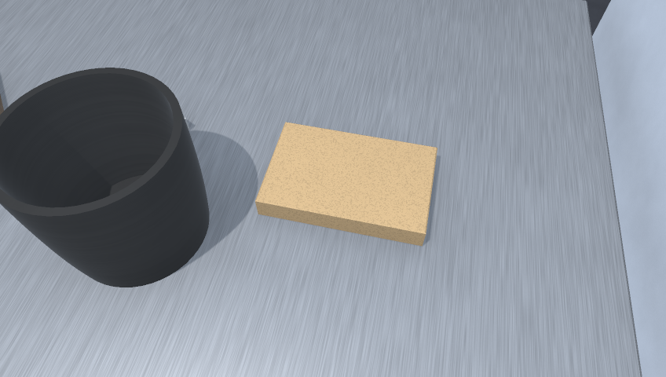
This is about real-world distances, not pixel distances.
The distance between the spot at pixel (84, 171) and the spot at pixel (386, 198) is 181 mm.
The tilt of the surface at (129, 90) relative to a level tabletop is 89°.
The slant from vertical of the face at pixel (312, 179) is 90°.
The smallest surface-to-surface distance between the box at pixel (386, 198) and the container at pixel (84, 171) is 28 mm.
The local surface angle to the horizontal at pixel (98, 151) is 86°.
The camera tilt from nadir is 35°.
